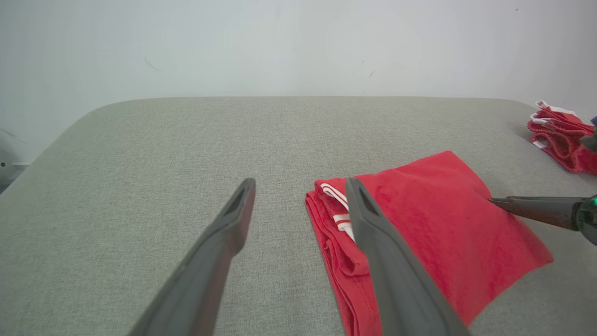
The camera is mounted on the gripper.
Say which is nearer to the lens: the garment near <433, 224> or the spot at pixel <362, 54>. The garment near <433, 224>.
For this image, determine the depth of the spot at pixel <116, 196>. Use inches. About 9.8 inches.
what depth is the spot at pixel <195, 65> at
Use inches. About 22.4 inches.
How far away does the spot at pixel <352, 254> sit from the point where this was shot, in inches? About 7.5 inches.
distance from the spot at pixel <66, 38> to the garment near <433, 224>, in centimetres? About 79.7 centimetres.
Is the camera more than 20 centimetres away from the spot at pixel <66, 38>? Yes.
